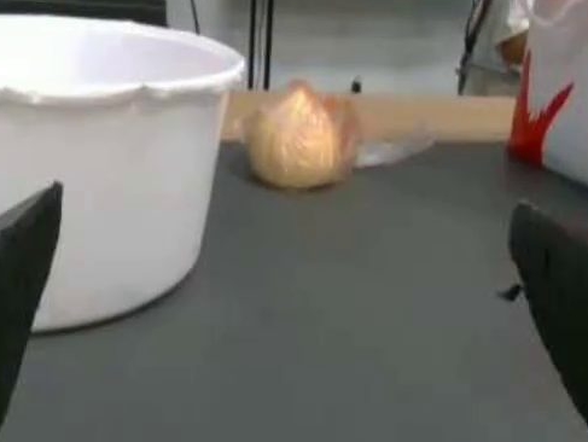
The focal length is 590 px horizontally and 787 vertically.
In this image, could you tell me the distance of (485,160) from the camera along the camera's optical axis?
607mm

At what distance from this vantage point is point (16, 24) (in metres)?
0.400

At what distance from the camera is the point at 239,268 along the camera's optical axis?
351 mm

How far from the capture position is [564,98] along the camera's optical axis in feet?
1.791

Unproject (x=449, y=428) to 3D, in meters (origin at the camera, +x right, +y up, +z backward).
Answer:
(0.066, -0.066, -0.256)

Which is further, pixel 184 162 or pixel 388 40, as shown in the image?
pixel 388 40

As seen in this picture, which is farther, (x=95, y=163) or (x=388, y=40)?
(x=388, y=40)

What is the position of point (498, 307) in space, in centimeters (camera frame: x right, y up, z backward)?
(11.5, -3.7, -34.5)

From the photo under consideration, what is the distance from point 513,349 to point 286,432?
13.6cm

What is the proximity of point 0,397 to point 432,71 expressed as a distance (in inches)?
138.75

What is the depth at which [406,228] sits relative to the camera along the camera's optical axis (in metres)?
0.429

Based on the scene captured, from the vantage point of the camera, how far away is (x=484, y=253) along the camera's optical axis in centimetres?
40.9

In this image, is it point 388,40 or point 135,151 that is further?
point 388,40

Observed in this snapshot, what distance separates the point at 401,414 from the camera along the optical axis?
25.8 cm

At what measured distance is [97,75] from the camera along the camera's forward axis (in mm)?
412

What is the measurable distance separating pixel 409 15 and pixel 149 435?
328.0cm

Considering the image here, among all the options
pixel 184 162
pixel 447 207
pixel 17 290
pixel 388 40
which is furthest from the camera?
pixel 388 40

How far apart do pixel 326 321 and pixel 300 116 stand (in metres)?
0.184

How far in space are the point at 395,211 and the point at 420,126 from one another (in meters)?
0.260

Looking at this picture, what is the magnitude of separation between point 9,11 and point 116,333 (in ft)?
1.387

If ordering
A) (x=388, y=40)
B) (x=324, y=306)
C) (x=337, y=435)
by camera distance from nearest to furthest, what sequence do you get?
(x=337, y=435), (x=324, y=306), (x=388, y=40)

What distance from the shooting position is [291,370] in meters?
0.275

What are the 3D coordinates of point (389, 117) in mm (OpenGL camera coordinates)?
(113, 94, -722)
